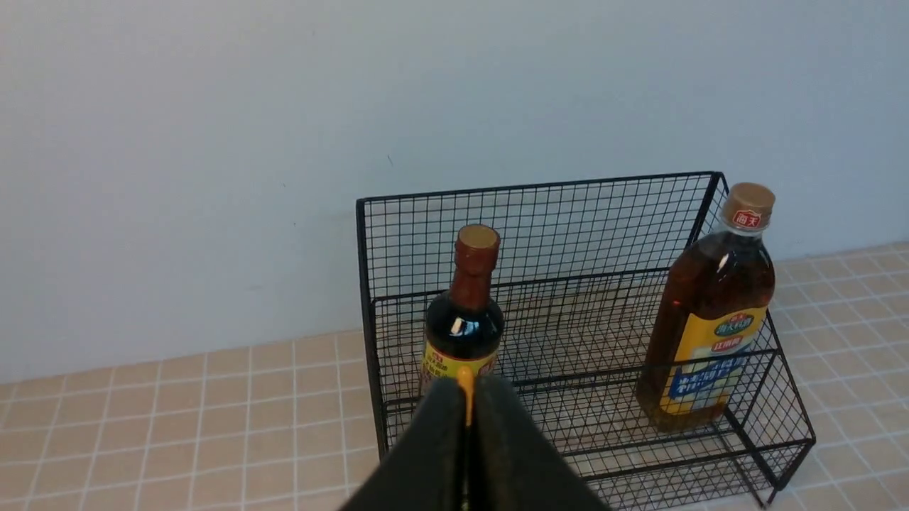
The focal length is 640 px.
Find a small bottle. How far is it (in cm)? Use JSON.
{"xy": [718, 293], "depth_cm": 52.1}
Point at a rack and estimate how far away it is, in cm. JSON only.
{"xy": [598, 233], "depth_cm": 76.2}
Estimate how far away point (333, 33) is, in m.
0.529
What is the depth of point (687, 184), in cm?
75.1
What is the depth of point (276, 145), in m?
0.582
